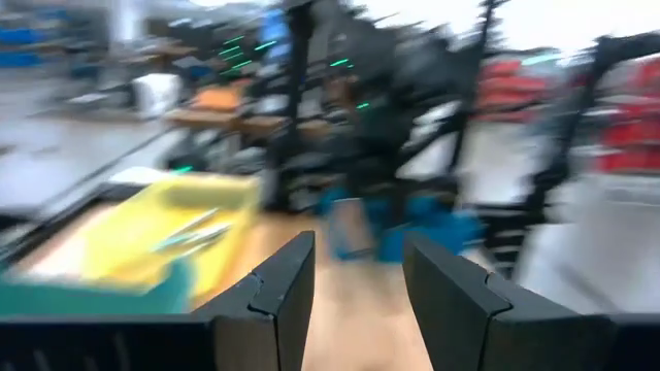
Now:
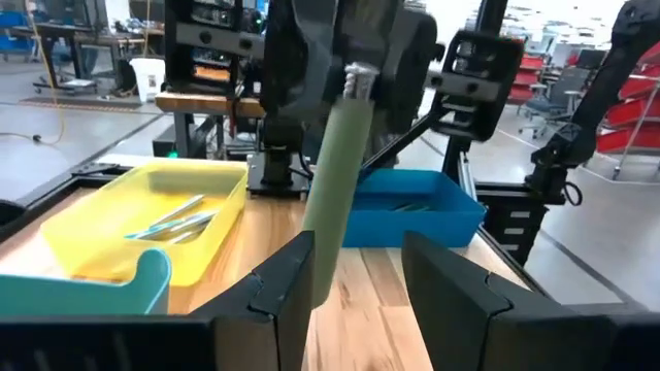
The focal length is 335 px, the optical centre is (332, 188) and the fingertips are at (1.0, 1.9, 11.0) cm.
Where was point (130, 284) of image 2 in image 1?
[152, 292]
